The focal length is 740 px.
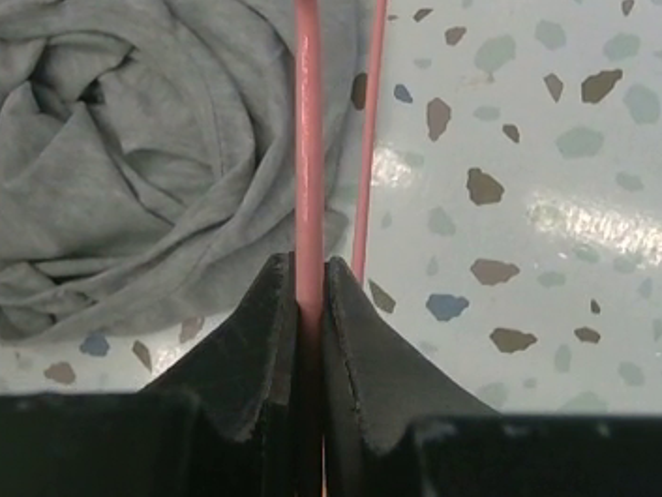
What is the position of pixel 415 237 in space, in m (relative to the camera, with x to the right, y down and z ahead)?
(0.039, -0.006, 0.348)

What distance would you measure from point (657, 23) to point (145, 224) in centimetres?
25.1

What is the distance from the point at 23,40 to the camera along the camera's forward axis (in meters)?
0.353

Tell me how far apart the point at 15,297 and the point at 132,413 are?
0.365m

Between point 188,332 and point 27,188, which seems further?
point 188,332

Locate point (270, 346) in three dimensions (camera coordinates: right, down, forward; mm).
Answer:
(-8, 12, 96)

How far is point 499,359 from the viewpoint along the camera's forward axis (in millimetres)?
330

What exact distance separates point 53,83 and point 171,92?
0.062 meters

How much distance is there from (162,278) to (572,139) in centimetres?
19.9

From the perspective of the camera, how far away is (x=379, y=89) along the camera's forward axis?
0.361m

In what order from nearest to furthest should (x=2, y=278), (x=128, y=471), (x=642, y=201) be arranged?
(x=128, y=471)
(x=642, y=201)
(x=2, y=278)

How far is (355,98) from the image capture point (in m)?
0.365

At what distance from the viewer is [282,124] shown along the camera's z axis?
0.325 meters

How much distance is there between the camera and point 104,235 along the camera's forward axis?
35.4 centimetres

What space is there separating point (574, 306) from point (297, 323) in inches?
9.46

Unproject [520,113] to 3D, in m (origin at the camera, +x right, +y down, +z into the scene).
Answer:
(0.087, -0.062, 0.338)

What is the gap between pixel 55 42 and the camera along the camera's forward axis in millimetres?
353

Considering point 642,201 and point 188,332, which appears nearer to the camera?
point 642,201

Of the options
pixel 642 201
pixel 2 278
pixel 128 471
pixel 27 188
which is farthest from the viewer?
pixel 2 278

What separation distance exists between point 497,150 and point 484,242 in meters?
0.043

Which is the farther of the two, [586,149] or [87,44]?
[87,44]

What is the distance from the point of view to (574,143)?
328 millimetres

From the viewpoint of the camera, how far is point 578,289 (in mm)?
322
